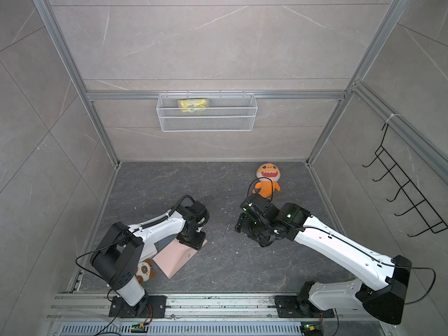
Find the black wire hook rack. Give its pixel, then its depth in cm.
(436, 224), 59.0 cm
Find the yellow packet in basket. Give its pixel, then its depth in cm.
(194, 106), 85.3 cm
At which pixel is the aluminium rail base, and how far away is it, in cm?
(70, 314), 74.7 cm
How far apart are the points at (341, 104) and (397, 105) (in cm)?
25.2
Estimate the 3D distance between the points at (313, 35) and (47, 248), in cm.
126.4
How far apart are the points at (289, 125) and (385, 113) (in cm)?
40.2
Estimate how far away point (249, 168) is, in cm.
119.5
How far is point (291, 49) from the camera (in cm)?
81.1
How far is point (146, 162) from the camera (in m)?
1.230
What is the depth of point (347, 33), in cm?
77.0
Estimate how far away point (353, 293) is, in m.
0.495
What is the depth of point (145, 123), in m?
1.072
